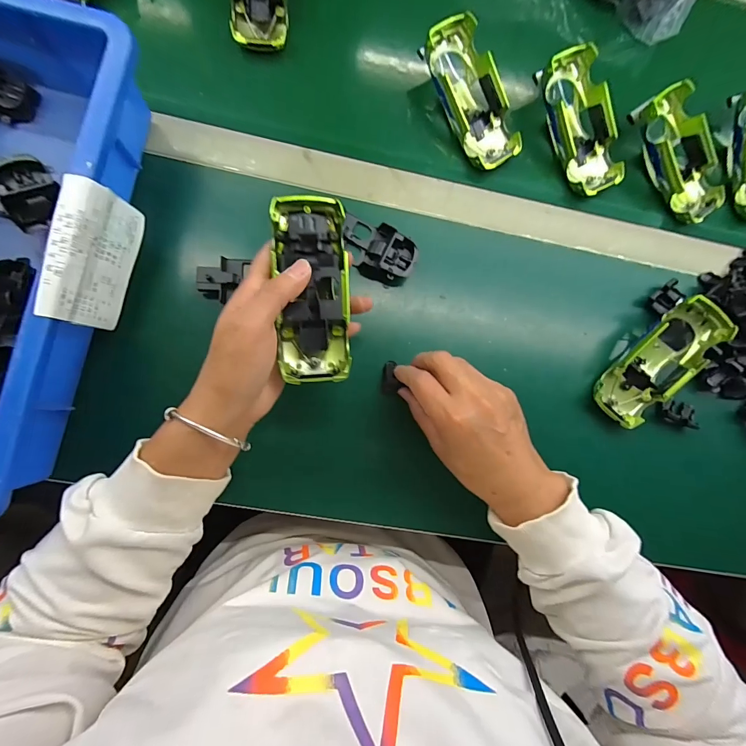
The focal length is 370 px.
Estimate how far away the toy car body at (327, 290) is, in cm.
27.5
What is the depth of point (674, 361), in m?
0.338
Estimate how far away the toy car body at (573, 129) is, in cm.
38.0
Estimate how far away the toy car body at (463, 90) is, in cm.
37.1
